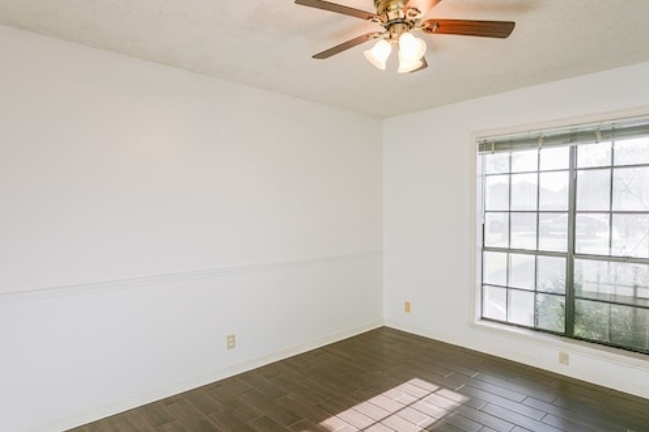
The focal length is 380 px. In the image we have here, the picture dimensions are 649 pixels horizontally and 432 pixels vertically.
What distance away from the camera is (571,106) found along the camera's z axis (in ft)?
10.2

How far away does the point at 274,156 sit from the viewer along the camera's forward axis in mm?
3730

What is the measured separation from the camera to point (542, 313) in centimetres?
343

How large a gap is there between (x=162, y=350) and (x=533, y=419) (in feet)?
9.18

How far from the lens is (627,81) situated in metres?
2.79

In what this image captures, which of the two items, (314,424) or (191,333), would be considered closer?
(314,424)

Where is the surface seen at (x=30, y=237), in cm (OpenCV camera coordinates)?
(-184, 14, 259)

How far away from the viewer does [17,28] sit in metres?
2.53

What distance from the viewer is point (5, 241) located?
252 cm

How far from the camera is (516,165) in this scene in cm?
363

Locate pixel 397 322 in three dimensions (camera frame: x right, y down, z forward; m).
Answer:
(0.90, 1.31, 4.60)

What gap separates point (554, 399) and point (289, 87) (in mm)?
3390

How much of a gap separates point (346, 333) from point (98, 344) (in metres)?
2.41

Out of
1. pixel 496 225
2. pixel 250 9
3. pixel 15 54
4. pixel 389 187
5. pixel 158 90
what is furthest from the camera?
pixel 389 187

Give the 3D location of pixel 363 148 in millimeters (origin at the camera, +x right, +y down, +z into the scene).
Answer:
(472, -799, 4529)

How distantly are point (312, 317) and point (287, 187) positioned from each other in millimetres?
1385

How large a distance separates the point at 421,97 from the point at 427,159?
757mm

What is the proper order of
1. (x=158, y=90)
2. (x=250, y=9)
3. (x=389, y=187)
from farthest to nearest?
(x=389, y=187) > (x=158, y=90) > (x=250, y=9)

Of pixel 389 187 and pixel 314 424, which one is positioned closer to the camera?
pixel 314 424

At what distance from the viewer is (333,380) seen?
3.27m

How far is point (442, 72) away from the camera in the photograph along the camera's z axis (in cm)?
302

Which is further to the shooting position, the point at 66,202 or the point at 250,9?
the point at 66,202

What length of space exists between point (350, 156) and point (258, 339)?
2.20 m
